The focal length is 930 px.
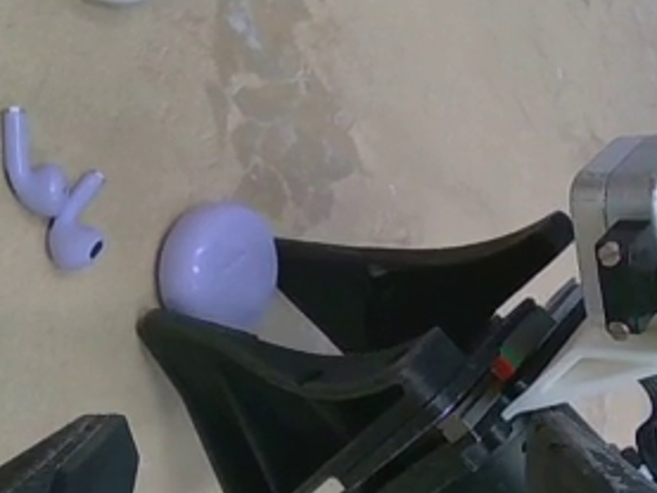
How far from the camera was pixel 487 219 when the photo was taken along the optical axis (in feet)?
1.70

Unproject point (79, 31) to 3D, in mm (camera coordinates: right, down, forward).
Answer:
(-76, -66, 290)

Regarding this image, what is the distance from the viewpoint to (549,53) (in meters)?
0.57

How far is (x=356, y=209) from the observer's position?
0.41 m

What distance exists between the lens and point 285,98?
0.37m

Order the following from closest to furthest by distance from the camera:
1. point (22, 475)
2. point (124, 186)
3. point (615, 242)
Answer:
1. point (22, 475)
2. point (615, 242)
3. point (124, 186)

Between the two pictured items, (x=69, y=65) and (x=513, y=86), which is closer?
(x=69, y=65)

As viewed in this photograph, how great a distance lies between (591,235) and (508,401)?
0.05 metres

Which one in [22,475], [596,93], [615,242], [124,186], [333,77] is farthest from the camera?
[596,93]

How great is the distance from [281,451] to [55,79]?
132 millimetres

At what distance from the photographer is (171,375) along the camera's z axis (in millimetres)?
310

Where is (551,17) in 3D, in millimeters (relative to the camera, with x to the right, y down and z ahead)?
(139, -142, 573)

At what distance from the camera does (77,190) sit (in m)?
0.29

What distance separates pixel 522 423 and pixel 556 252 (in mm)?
58

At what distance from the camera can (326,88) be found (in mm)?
391

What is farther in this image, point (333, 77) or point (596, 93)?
point (596, 93)

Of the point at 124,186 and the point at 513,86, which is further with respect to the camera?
the point at 513,86

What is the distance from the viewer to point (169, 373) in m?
0.31

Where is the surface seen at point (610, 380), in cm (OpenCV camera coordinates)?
(7.3, 3.5, 23.5)

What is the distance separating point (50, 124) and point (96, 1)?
43 millimetres

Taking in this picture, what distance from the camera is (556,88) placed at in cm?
58.2

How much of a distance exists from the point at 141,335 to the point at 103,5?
0.11 metres

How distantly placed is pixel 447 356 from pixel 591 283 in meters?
0.04
